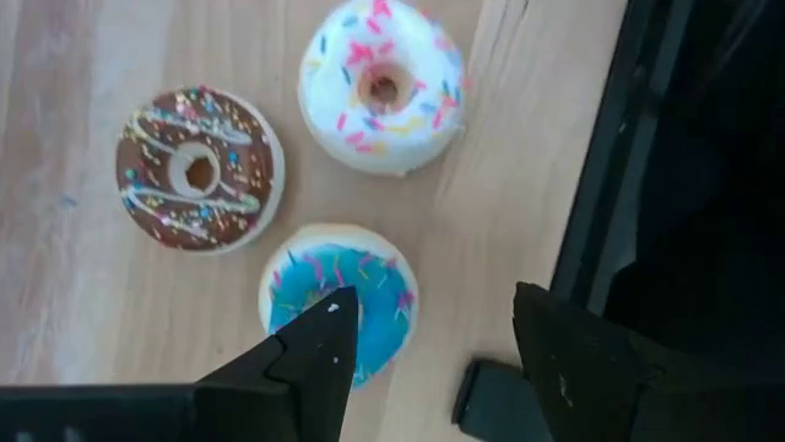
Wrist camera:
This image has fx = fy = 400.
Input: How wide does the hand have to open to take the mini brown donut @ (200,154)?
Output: Approximately 0.048 meters.
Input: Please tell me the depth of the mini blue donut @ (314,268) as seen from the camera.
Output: Approximately 0.118 meters.
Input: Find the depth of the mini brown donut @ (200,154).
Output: Approximately 0.117 meters.
